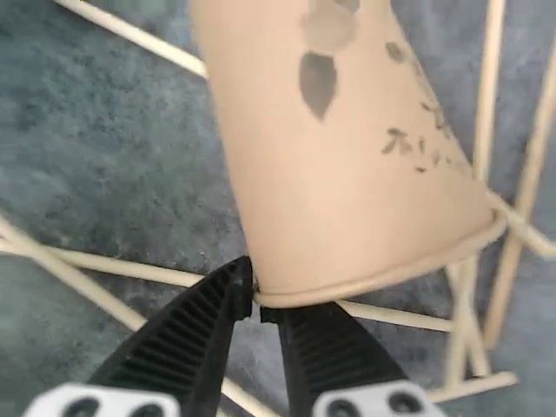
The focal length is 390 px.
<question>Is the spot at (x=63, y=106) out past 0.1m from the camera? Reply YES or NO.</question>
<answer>YES.</answer>
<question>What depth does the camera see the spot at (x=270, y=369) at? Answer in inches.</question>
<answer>Somewhere near 7.5in.</answer>
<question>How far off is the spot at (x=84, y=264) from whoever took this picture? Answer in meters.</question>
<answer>The camera is 0.181m from the spot at (x=84, y=264).</answer>
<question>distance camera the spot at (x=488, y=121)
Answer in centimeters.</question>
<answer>The depth is 20.4cm.</answer>
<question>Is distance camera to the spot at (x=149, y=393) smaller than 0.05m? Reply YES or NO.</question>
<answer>NO.</answer>
